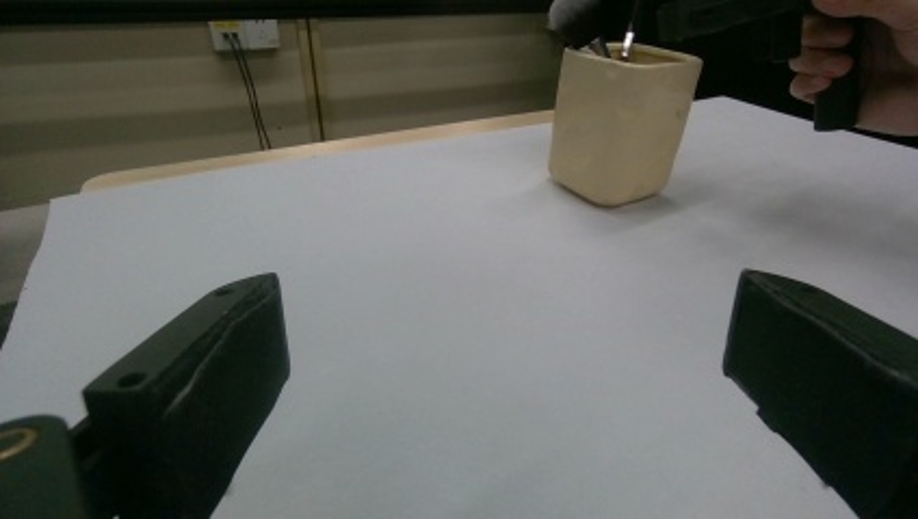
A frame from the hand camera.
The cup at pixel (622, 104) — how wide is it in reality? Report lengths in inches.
roughly 4 inches
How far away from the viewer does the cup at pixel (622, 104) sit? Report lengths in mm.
I'd say 319 millimeters.
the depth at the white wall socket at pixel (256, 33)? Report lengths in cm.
The depth is 126 centimeters.
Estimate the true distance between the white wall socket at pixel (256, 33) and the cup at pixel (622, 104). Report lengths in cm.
They're about 125 centimeters apart.
